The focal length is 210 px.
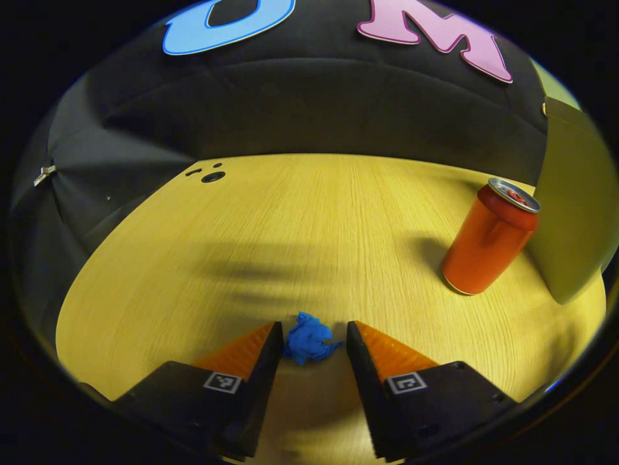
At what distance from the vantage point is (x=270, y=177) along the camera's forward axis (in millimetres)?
375

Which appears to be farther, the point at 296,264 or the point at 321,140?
the point at 321,140

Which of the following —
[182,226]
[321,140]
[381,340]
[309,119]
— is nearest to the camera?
[381,340]

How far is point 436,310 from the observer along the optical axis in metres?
0.149

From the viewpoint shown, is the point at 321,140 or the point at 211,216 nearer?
the point at 211,216

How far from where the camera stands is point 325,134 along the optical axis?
40.3 centimetres

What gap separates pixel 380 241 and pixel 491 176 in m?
0.475

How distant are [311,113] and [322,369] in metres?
0.454

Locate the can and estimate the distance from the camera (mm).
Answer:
(487, 239), 115 mm

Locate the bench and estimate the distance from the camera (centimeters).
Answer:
(291,239), 23.6 centimeters

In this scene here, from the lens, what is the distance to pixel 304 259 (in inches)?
8.26

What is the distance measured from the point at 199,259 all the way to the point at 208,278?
36 millimetres

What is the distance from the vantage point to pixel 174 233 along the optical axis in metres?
0.255

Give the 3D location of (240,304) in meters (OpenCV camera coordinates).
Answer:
(-0.062, 0.072, 0.169)

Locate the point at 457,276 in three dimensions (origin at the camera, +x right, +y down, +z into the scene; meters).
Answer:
(0.135, 0.046, 0.153)

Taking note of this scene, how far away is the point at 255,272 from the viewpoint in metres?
0.198

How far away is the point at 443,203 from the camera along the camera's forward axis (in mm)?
289

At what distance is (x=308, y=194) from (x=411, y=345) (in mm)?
263

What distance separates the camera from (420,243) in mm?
219
